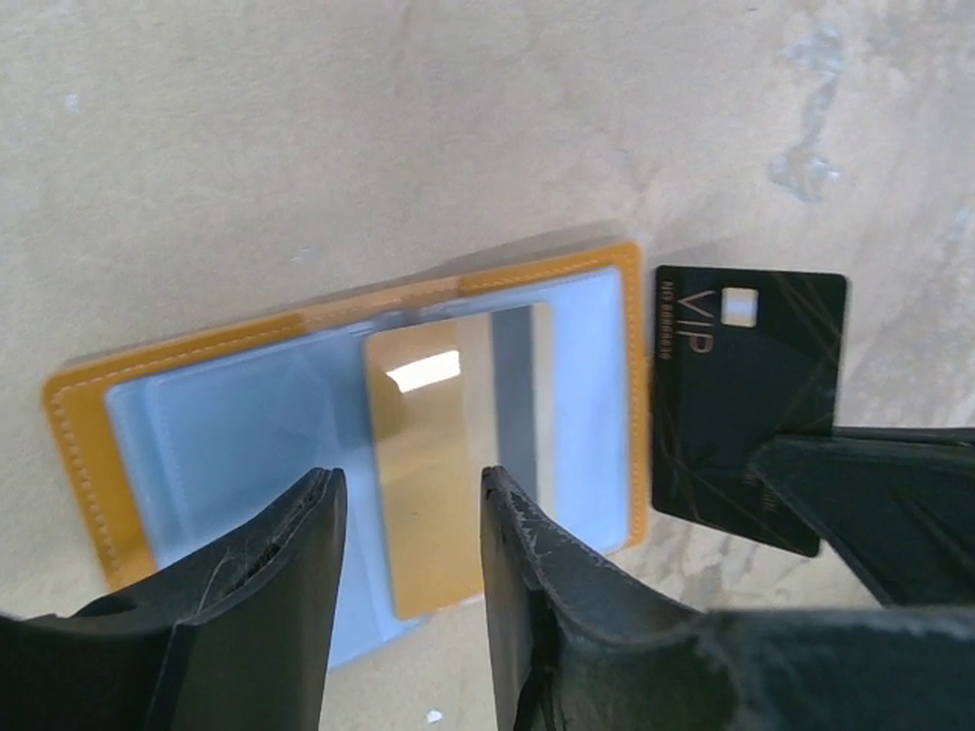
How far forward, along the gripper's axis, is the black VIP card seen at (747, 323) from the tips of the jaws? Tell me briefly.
Something like 5.4 cm.
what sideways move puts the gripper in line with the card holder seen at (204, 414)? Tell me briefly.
4.8 cm left, roughly.
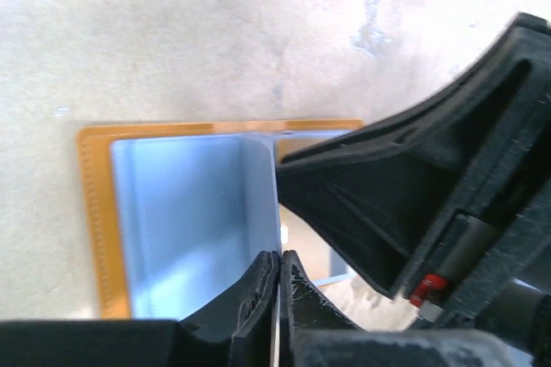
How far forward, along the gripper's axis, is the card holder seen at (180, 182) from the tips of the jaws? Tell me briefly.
Something like 3.6 cm.
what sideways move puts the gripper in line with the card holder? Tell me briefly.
4.7 cm left, roughly.
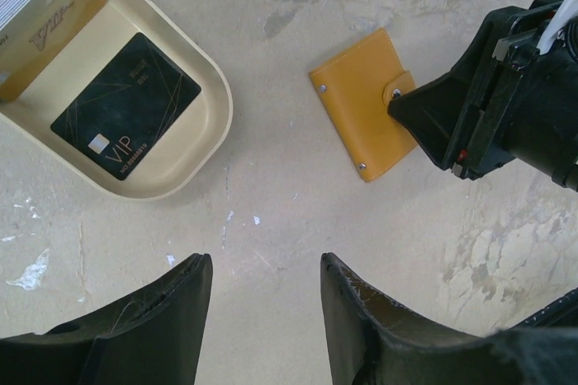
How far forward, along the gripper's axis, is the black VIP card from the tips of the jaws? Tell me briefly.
Something like 13.0 cm.
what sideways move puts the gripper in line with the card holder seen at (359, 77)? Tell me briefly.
6.9 cm right, roughly.
